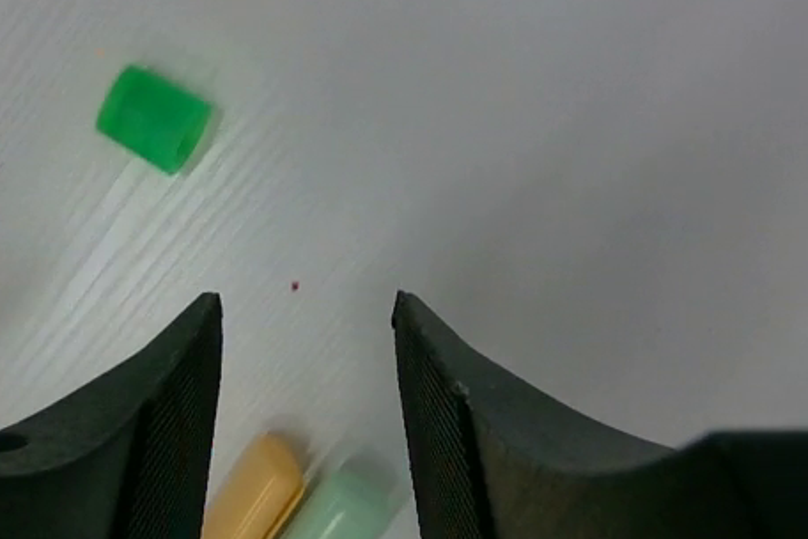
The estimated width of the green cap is 3.7 cm.
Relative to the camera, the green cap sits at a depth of 22.5 cm.
